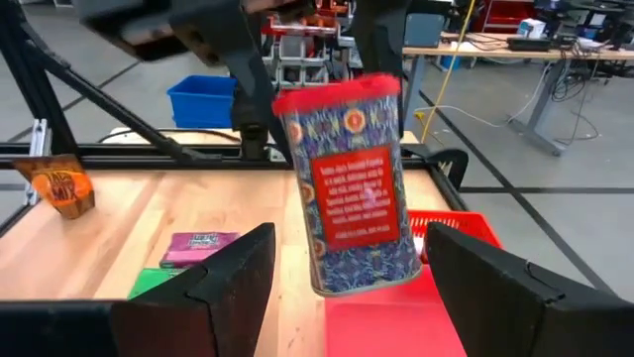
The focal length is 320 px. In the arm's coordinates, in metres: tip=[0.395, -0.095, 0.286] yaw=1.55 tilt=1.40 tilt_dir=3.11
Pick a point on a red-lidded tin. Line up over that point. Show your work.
Red-lidded tin: at (356, 183)
Going straight down, the gripper lands at: (343, 280)
Error right in the picture ≈ 0.003 m
Error up in the picture ≈ 0.016 m
Picture right, in the arm's axes = (cos(yaw), sin(yaw)) = (cos(1.55), sin(1.55)) = (0.021, 1.000)
Picture up, in the arm's axes = (-sin(yaw), cos(yaw)) = (-1.000, 0.021)
Move = error right × picture right + error up × picture up = 0.003 × (0.021, 1.000) + 0.016 × (-1.000, 0.021) = (-0.016, 0.003) m
New position = tip + move = (0.395, -0.095) + (-0.016, 0.003) = (0.379, -0.092) m
Length of the move = √((-0.016)² + 0.003²) = 0.016 m
Lined up before moving (within 0.02 m)? 0.016 < 0.02, so yes
